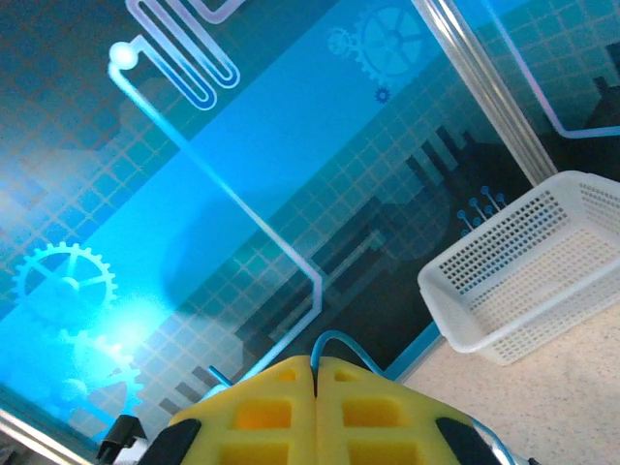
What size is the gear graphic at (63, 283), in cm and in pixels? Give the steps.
Actual size ~ 14.0 cm
Edge pixels: (35, 316), (91, 253)
Size in the image = sqrt((91 - 35)**2 + (316 - 253)**2) = 84 px
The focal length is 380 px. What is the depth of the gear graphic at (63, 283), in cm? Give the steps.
Distance = focal length * actual size / size in the image = 380 * 14.0 / 84 = 63.3 cm
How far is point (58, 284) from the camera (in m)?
0.626
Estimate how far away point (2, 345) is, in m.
0.622
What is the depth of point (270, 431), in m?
0.061
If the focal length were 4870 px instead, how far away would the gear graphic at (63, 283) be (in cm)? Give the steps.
Distance = focal length * actual size / size in the image = 4870 * 14.0 / 84 = 811.7 cm
